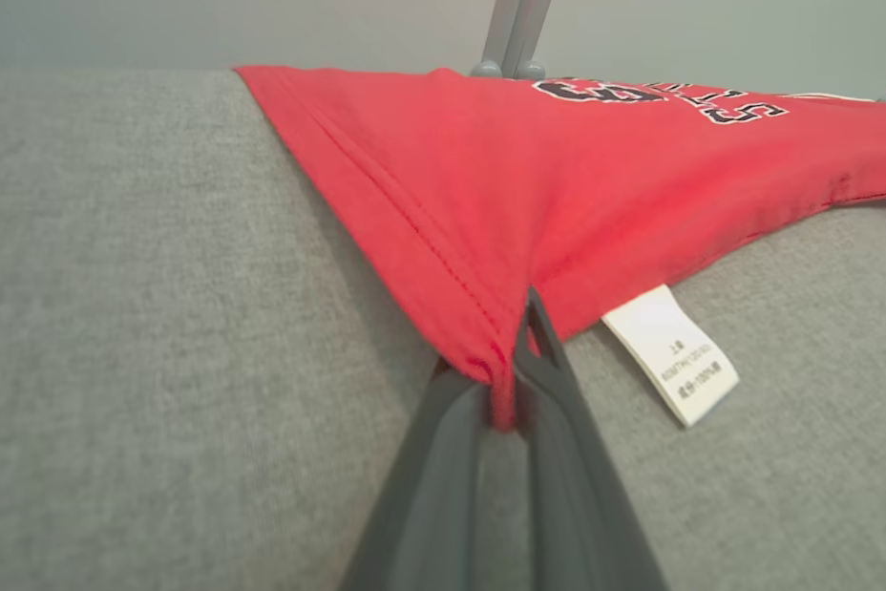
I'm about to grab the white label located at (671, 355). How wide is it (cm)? Roughly 3.2 cm
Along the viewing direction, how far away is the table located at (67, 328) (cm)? Roughly 8.6 cm
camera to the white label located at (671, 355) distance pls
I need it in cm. Roughly 11.3 cm
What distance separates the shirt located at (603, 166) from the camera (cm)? Roughly 15.4 cm
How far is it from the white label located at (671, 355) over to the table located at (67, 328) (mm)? Roughly 128 mm
